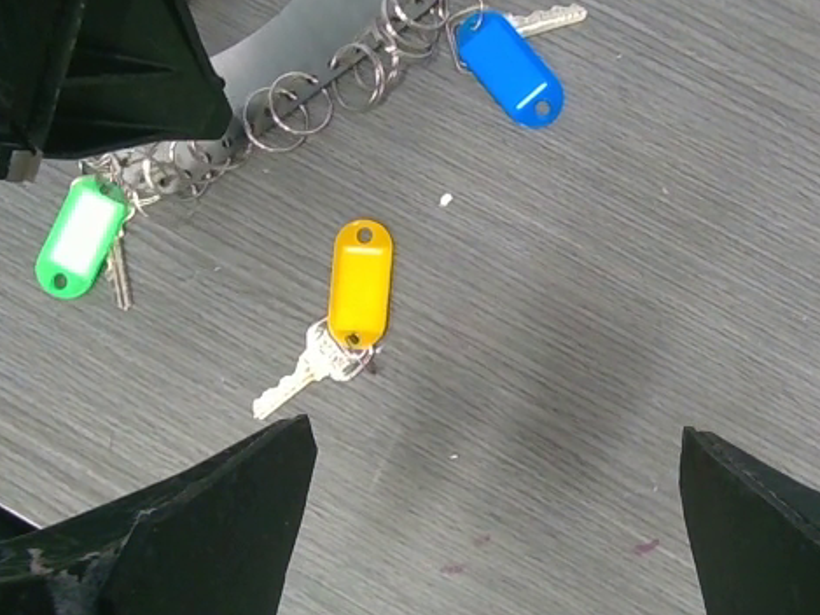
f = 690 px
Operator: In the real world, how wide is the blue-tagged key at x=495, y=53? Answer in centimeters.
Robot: 2.3 cm
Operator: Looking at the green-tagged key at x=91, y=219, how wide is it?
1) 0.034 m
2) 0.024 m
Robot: 2
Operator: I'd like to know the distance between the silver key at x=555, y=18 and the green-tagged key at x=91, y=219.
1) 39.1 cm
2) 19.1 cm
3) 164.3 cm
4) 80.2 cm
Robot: 2
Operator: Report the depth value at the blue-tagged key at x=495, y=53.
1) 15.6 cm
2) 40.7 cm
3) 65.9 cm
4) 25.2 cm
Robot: 4
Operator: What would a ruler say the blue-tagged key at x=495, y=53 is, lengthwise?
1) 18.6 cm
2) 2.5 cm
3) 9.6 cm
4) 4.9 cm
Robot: 4
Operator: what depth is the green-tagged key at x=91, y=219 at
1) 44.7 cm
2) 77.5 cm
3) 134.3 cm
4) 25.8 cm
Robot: 4
